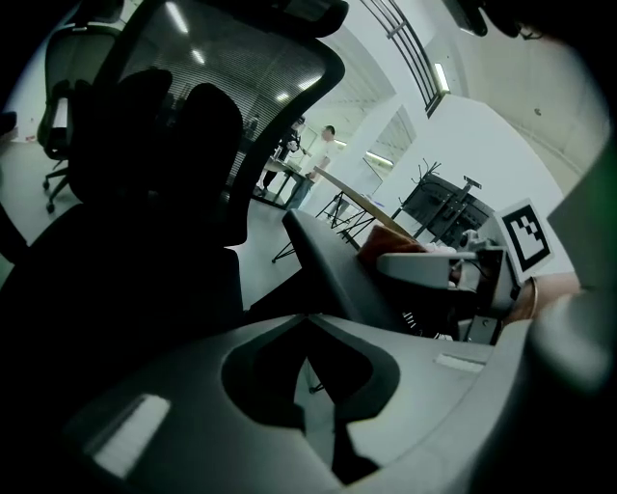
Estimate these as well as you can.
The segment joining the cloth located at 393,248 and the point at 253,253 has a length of 103.2 cm.
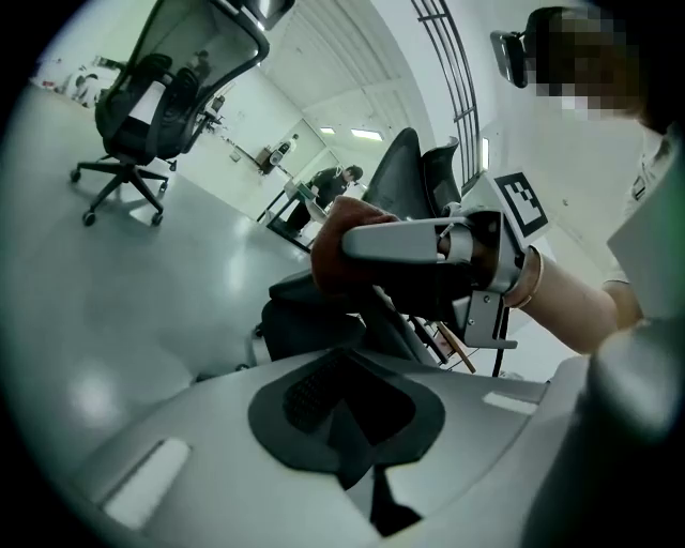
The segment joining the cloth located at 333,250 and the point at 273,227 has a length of 185.8 cm.
